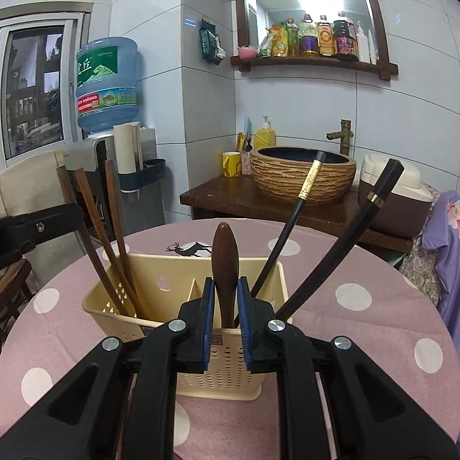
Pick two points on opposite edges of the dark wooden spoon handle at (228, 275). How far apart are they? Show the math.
Physical size: about 1.5 cm
Edge pixels: (212, 275), (238, 275)
Size in the image = 238 - 212 = 26 px
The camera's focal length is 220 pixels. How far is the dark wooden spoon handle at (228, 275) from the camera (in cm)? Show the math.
Distance from the camera = focal length * physical size / size in the image = 220 * 1.5 / 26 = 12.7 cm
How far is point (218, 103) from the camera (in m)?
0.850
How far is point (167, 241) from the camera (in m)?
0.491
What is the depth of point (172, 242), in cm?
49.0
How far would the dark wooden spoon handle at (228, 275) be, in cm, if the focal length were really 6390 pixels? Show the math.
Distance from the camera = focal length * physical size / size in the image = 6390 * 1.5 / 26 = 368.7 cm
